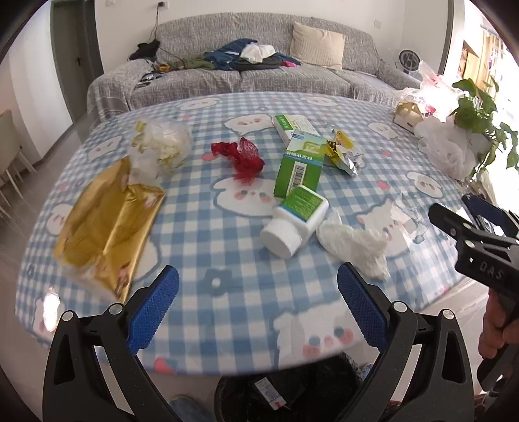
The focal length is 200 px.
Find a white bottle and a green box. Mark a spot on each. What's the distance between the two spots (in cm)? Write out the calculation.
White bottle: pixel (300, 213), depth ~ 18.3 cm
Green box: pixel (303, 157), depth ~ 22.7 cm
Offset across the image ~ 6.8 cm
Depth offset = 22.7 - 18.3 = 4.4 cm
Total distance = sqrt(offset across the image**2 + depth offset**2) = sqrt(6.8**2 + 4.4**2) = 8.1 cm
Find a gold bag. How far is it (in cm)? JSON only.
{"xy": [101, 239], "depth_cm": 16.7}
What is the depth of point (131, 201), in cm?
22.5
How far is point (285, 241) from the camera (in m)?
0.172
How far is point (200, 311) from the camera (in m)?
0.163
